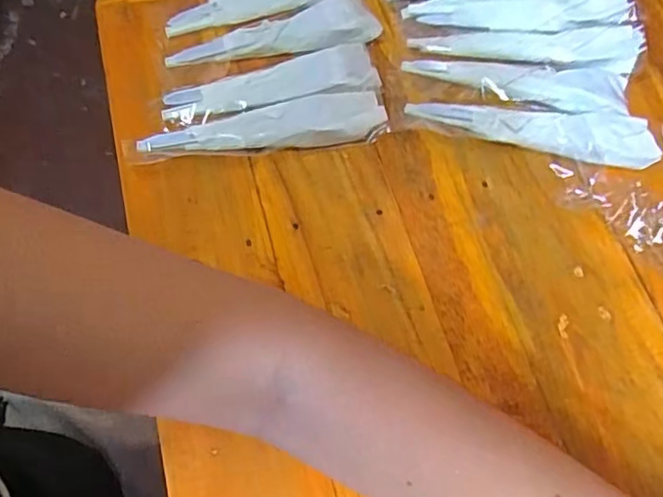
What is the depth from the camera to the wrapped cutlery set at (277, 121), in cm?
38.7
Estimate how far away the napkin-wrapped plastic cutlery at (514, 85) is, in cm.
39.7
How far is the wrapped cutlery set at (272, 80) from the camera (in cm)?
40.1
